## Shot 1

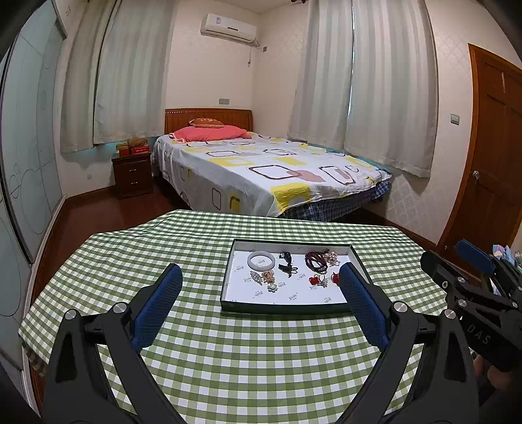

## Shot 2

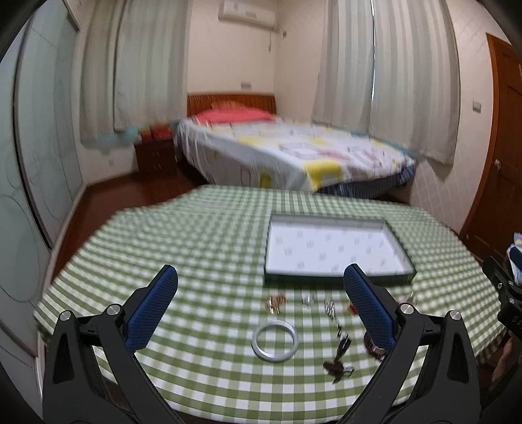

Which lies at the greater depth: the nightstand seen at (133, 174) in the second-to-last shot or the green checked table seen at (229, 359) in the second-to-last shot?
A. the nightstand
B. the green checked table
A.

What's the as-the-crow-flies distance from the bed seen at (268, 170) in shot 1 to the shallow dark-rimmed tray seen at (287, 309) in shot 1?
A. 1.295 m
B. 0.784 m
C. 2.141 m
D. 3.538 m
B.

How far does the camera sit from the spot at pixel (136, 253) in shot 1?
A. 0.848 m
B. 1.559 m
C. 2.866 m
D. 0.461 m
D.

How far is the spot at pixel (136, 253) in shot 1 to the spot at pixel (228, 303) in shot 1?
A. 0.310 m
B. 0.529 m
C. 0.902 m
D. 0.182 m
A.

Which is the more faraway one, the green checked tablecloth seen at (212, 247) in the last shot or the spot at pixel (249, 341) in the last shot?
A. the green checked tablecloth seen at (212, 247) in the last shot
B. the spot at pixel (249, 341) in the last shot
A.

